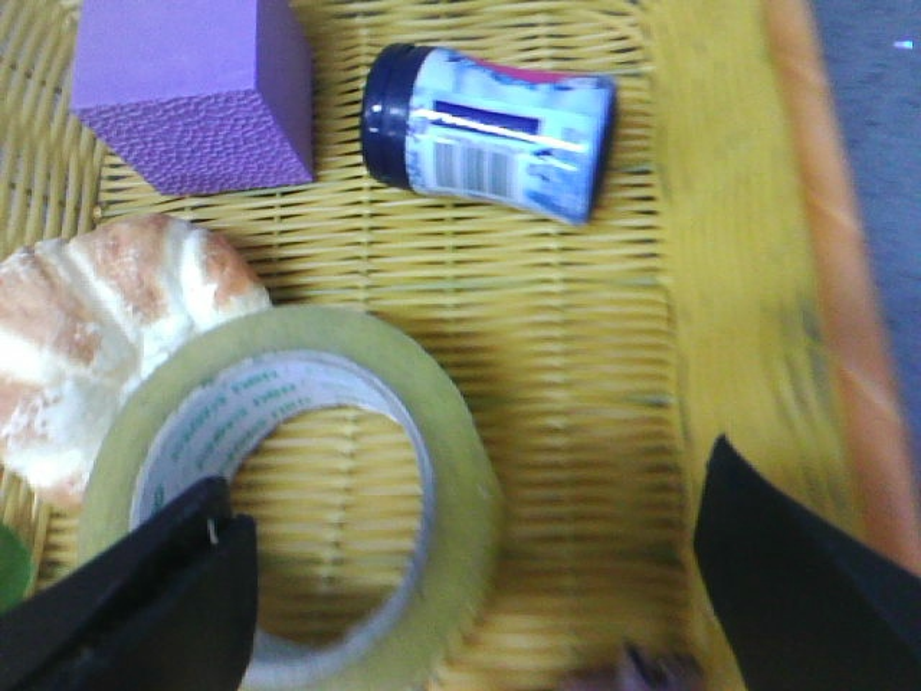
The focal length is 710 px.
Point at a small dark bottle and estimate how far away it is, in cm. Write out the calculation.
Pixel: (490, 130)
Edge pixels: (473, 199), (496, 67)
Apparent size = sqrt((496 - 473)^2 + (199 - 67)^2) = 134 px
Real size ≈ 4.2 cm
Depth = focal length * real size / apparent size = 710 * 4.2 / 134 = 22.3 cm
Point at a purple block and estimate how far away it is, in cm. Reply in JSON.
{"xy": [194, 94], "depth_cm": 21.9}
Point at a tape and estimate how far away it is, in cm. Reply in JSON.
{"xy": [289, 491], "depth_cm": 24.6}
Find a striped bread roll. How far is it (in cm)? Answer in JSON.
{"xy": [101, 331], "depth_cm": 22.6}
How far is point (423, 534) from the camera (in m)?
0.184
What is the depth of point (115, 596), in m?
0.080
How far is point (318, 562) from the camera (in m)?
0.235
